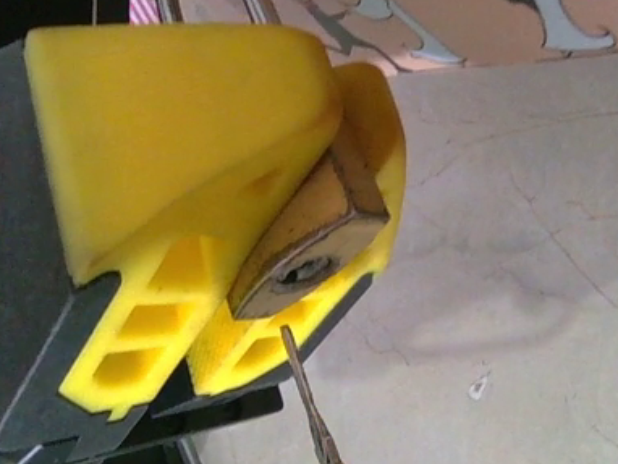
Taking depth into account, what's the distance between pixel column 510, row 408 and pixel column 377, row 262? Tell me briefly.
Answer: I'd say 9.7 cm.
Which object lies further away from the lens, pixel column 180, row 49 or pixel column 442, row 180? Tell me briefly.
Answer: Pixel column 442, row 180 is deeper.
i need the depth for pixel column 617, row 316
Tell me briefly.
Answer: It's 15.5 cm away.
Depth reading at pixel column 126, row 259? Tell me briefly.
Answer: The camera is 7.6 cm from pixel column 126, row 259.
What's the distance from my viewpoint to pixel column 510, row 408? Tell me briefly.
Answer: Pixel column 510, row 408 sits about 18.1 cm away.
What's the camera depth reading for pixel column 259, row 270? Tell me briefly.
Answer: Roughly 8.8 cm from the viewpoint.
